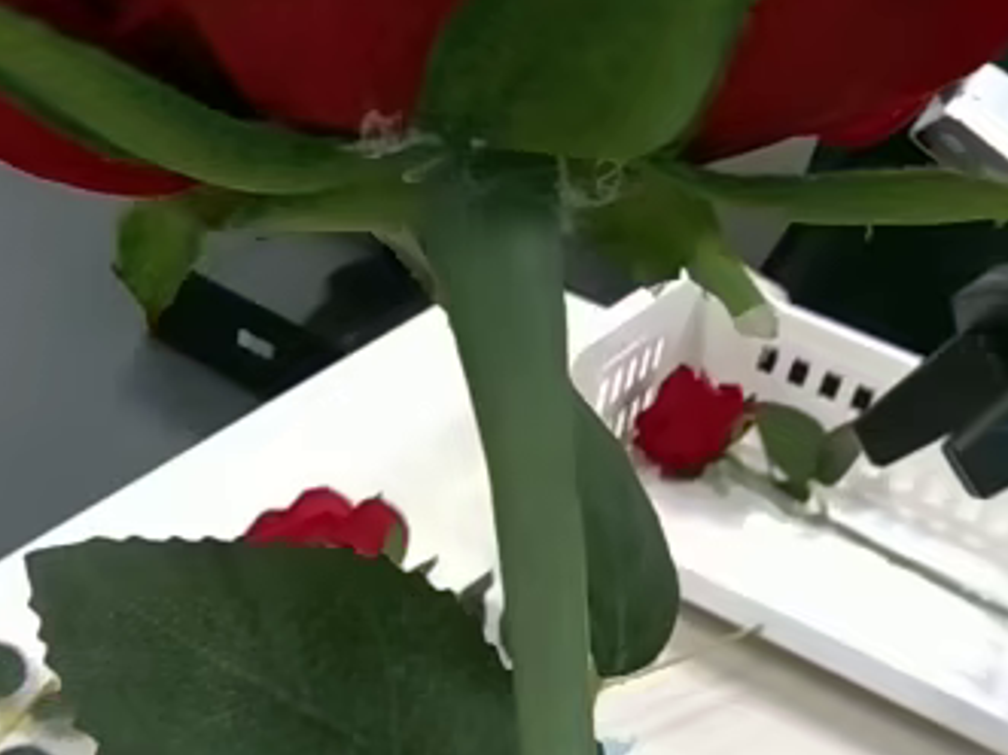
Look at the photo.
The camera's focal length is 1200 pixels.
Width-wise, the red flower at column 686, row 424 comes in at 6.2 centimetres.
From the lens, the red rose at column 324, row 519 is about 57.6 centimetres away.
